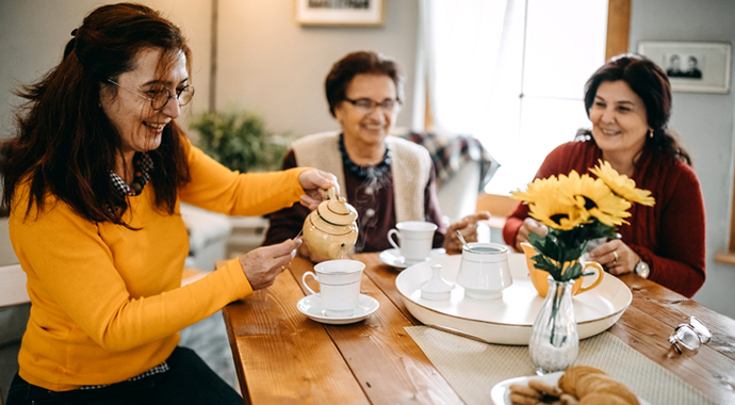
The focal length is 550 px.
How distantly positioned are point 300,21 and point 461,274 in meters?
2.80

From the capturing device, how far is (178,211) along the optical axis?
1.44 m

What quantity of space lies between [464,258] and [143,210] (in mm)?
765

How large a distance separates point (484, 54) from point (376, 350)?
233cm

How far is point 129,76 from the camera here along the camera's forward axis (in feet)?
3.90

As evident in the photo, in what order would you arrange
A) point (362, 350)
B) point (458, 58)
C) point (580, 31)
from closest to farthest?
point (362, 350)
point (580, 31)
point (458, 58)

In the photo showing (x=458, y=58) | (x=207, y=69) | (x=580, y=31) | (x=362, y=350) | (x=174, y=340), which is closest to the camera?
(x=362, y=350)

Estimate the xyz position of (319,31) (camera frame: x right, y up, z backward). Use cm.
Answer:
(-32, 114, -364)

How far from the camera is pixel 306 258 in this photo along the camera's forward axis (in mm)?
1638

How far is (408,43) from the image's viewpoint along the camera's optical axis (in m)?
3.58

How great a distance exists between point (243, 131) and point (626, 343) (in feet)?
8.73

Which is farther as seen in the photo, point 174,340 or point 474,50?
point 474,50

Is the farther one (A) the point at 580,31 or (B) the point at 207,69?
(B) the point at 207,69

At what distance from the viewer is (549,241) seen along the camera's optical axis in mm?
885

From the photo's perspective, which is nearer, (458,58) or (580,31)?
(580,31)

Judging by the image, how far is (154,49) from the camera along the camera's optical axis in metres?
1.21

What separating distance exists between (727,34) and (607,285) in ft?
5.38

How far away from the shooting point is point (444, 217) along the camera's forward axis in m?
2.23

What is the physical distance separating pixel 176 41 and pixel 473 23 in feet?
6.99

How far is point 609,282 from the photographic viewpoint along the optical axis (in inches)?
52.4

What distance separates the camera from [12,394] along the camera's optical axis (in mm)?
1230

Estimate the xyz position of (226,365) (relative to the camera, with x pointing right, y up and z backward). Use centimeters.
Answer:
(-67, -77, -258)

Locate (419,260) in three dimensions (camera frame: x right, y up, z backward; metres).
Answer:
(0.15, -0.16, -1.55)
